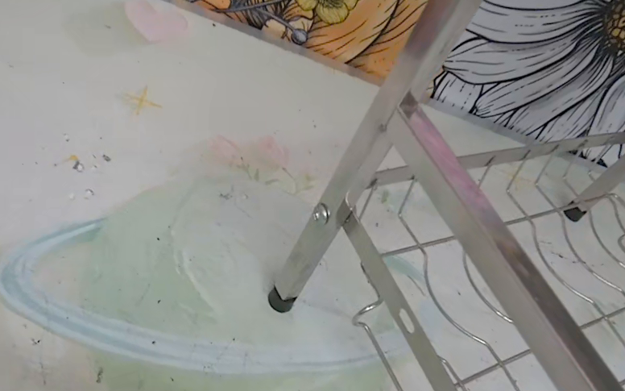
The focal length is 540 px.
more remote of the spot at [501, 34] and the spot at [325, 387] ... the spot at [501, 34]
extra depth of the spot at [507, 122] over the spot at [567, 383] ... 42 centimetres
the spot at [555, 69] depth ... 56 centimetres
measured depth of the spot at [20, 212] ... 30 centimetres
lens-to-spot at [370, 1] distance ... 52 centimetres
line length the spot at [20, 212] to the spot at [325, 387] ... 20 centimetres
